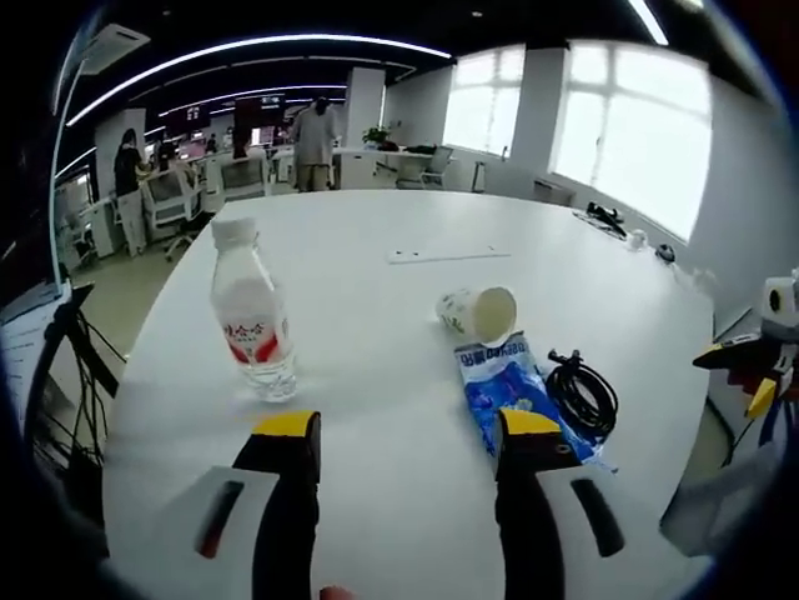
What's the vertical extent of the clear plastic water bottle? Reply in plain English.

Its top is 171 mm up.

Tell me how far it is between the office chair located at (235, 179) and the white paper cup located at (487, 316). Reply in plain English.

2239 mm or so.

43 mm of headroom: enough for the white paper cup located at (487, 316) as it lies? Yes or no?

No

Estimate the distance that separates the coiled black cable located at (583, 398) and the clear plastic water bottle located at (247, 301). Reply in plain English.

Estimated: 328 mm.

